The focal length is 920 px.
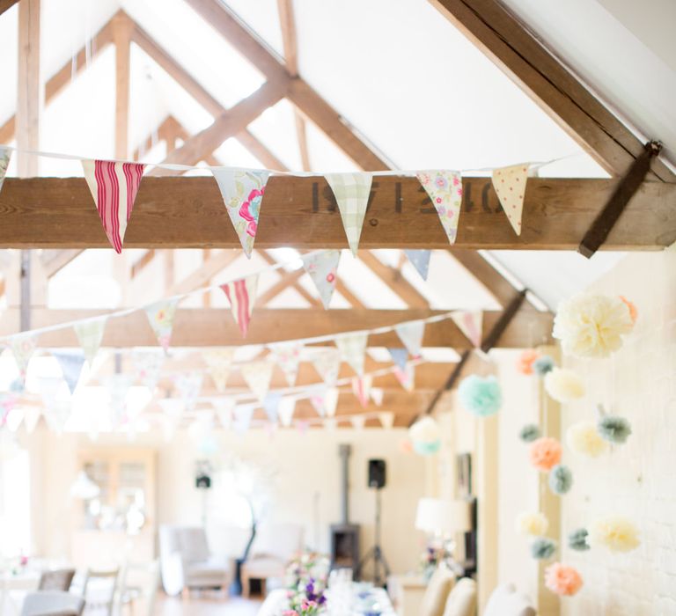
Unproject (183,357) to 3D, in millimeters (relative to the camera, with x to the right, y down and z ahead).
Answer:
(-1488, 479, 8875)

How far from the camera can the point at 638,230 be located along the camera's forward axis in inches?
153

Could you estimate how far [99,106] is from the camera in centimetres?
816

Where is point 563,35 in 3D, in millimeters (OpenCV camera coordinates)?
(889, -1072, 3627)

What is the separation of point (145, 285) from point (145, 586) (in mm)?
4008

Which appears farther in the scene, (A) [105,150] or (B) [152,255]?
(B) [152,255]

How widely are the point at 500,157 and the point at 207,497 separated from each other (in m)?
10.5

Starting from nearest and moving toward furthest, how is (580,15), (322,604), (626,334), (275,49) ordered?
(580,15)
(626,334)
(322,604)
(275,49)

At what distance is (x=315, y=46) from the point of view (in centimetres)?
549

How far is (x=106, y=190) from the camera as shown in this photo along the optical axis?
3.47 meters

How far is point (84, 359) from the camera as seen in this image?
19.1ft

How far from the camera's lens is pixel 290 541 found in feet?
44.9

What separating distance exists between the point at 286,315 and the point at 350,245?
298 cm

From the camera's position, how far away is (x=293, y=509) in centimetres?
1445

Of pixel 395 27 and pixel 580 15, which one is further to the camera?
pixel 395 27

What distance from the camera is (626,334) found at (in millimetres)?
4137

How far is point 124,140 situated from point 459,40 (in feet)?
11.7

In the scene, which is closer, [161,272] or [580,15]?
[580,15]

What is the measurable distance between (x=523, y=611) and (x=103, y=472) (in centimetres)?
1011

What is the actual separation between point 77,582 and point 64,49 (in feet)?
19.8

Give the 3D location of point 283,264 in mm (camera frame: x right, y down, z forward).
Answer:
(-274, -221, 4668)

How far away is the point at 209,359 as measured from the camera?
6402 millimetres

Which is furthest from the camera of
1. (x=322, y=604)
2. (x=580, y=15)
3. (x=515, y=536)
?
(x=515, y=536)
